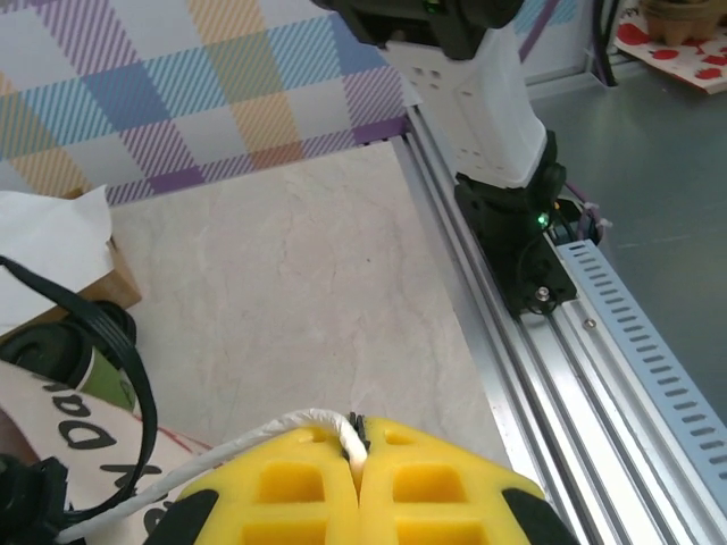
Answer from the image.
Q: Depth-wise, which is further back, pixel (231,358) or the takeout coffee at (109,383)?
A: pixel (231,358)
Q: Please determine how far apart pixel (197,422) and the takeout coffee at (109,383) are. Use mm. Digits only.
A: 88
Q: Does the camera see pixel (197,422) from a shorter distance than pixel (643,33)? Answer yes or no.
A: Yes
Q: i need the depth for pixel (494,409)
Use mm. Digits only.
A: 392
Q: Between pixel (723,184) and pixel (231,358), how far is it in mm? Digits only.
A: 585
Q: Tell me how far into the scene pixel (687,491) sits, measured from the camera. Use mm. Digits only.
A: 329
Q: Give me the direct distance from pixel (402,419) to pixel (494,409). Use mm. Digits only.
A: 82
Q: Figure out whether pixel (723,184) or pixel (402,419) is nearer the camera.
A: pixel (402,419)
